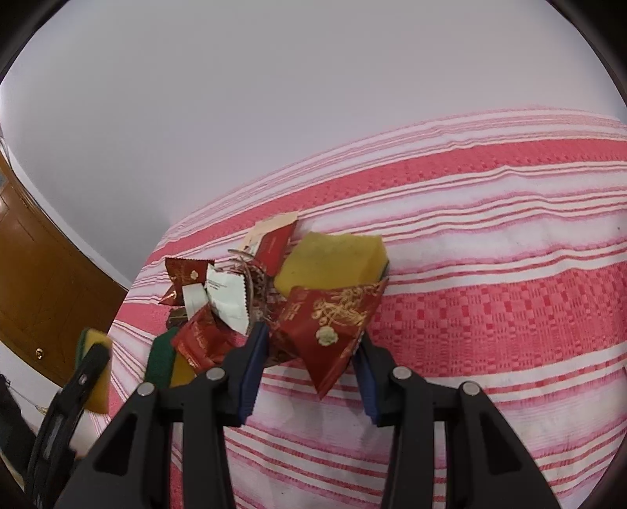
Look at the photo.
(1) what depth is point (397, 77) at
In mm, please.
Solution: 231 millimetres
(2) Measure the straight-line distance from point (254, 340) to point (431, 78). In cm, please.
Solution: 35.8 centimetres
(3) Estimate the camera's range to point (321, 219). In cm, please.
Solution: 23.2 centimetres
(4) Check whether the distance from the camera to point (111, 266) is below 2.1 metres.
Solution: Yes
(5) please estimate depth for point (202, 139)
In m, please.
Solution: 0.379 metres
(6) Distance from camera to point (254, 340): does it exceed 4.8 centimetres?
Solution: Yes
